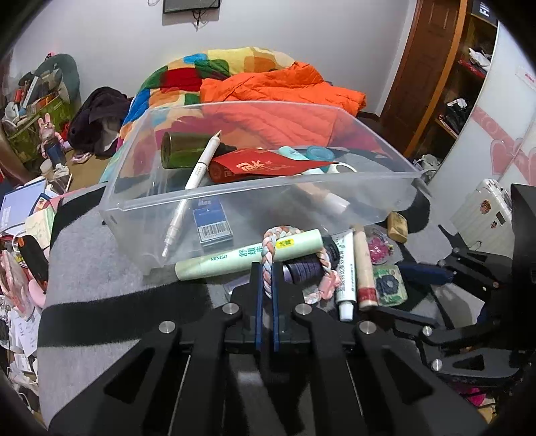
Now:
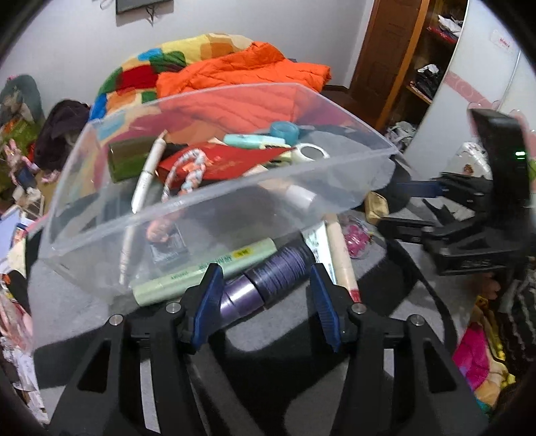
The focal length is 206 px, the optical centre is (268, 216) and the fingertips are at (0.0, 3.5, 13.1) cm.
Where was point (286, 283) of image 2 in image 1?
[315, 274]
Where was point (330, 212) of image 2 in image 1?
[358, 223]
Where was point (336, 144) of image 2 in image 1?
[367, 166]
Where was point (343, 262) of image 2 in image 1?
[365, 266]
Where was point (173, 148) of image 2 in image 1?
[224, 148]
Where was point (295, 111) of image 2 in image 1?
[332, 133]
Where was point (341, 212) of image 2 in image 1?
[367, 225]
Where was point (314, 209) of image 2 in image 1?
[345, 217]
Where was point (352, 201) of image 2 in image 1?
[377, 217]
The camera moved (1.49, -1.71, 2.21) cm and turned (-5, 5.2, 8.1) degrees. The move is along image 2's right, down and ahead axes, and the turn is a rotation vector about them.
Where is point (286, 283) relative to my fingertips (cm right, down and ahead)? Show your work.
Same point in image 1: (315, 274)
Lens distortion: small
With the camera's turn undone = (315, 274) rotated by (5, -5.2, -8.1) degrees = (301, 249)
Parallax in y = 249 - 283 = -34 px
Pixels from centre = 249 - 216 = 33 px
Depth = (focal length × move down - pixels from centre × move ahead) / parallax = (206 × (-1.71) - 33 × 2.21) / (-34) = (-352.26 - 72.93) / (-34) = -425.19 / (-34) = 12.5 cm
Right of the camera ≈ 1.2 cm
Down from the camera ≈ 4.3 cm
Offset = (right, down, depth) - fingertips = (1.2, 4.3, 12.5) - (0.0, 3.5, 13.1) = (1.2, 0.8, -0.6) cm
Between the fingers? yes
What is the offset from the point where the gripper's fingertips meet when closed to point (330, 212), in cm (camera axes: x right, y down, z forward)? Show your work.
Same point in image 1: (358, 223)
Lens distortion: small
With the camera's turn undone = (358, 223) rotated by (5, -5.2, -8.1) degrees = (336, 194)
Parallax in y = 194 - 212 = -18 px
Pixels from centre = 194 - 216 = -22 px
Depth = (focal length × move down - pixels from centre × move ahead) / parallax = (206 × (-1.71) - (-22) × 2.21) / (-18) = (-352.26 - (-48.62)) / (-18) = -303.64 / (-18) = 16.9 cm
Right of the camera ≈ 5.3 cm
Down from the camera ≈ -0.3 cm
Offset = (right, down, depth) - fingertips = (5.3, -0.3, 16.9) - (0.0, 3.5, 13.1) = (5.3, -3.8, 3.8) cm
Between the fingers? no
